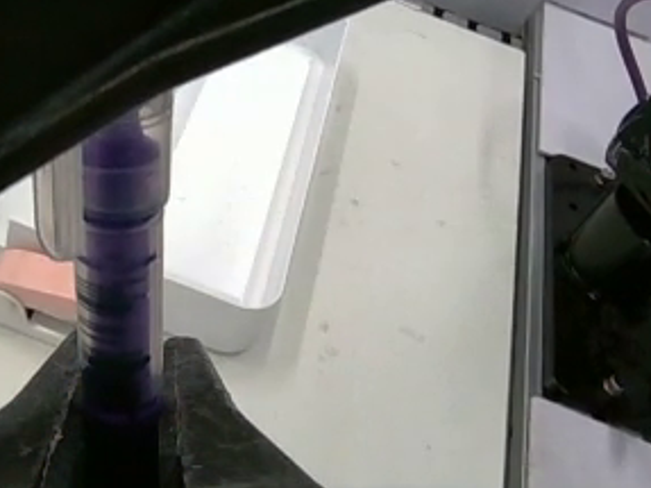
Give the depth of the pink eraser located at column 28, row 289 relative to the camera. I need it in millimetres. Format: JSON
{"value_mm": 397}
What's the length of the vector from the thin purple pen located at column 119, row 384 to the tray located at column 255, row 191? I need it in millimetres. Format: JSON
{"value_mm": 429}
How far into the scene is the spot at column 563, row 309, counting from the camera? I need it in millimetres. Format: JSON
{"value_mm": 551}
From the camera's viewpoint, is the spot at column 432, row 30 closer in than the tray located at column 255, row 191? Format: JSON
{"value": false}
Give me the range from the camera to the spot at column 207, row 271. I need it in millimetres. Format: JSON
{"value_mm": 478}
Which one's further back, the spot at column 577, row 148 or the thin purple pen located at column 119, row 384? Format: JSON
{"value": "spot at column 577, row 148"}
what is distance of the spot at column 296, row 107 to the camera
I need it in millimetres. Format: JSON
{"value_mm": 589}
What is the depth value of the spot at column 246, row 123? I need it in millimetres. Format: JSON
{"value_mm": 562}
